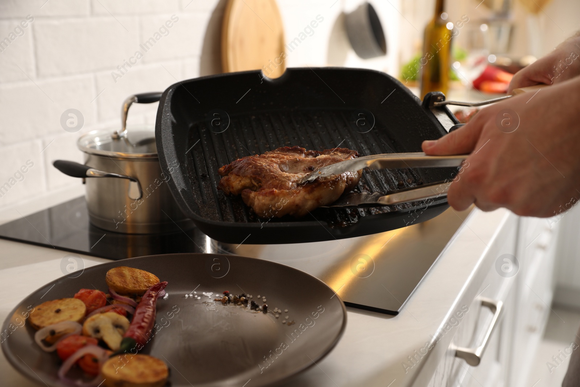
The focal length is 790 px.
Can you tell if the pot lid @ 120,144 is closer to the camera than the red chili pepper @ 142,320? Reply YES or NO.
NO.
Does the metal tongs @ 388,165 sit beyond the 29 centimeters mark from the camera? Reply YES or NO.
YES.
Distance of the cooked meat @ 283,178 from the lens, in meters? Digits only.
0.804
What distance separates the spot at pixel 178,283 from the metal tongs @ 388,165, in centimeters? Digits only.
22.8
